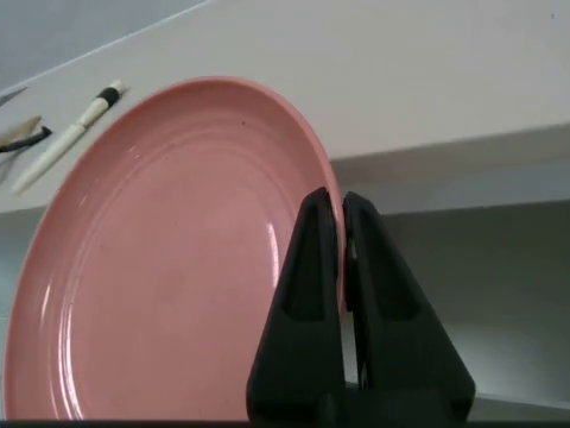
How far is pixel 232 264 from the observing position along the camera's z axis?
0.486ft

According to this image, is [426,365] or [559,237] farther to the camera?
[559,237]

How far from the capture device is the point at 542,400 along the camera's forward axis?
1.159 feet

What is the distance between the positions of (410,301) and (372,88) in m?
0.133

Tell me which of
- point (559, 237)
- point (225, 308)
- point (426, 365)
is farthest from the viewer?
point (559, 237)

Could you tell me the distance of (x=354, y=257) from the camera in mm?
93

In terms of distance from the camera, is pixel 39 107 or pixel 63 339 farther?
pixel 39 107

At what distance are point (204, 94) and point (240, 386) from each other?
0.378 ft

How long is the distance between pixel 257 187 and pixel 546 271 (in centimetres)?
43.8

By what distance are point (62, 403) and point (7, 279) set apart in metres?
0.392

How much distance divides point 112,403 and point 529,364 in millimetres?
399

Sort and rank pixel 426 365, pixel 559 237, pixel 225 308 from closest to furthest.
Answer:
pixel 426 365 → pixel 225 308 → pixel 559 237

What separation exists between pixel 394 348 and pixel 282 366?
2.1 centimetres

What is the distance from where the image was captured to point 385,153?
0.154m

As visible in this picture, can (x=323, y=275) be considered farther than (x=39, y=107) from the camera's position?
No

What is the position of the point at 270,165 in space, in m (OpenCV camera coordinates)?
(-0.006, -0.018, 0.149)

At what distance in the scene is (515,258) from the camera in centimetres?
46.8

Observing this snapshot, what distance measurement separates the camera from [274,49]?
307 mm

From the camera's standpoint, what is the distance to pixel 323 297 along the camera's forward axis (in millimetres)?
82

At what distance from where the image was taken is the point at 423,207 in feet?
0.587

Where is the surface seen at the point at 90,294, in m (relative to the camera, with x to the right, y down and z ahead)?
(-0.087, 0.036, 0.178)

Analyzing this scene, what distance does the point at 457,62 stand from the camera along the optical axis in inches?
6.68

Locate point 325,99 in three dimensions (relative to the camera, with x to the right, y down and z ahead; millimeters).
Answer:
(21, -59, 199)
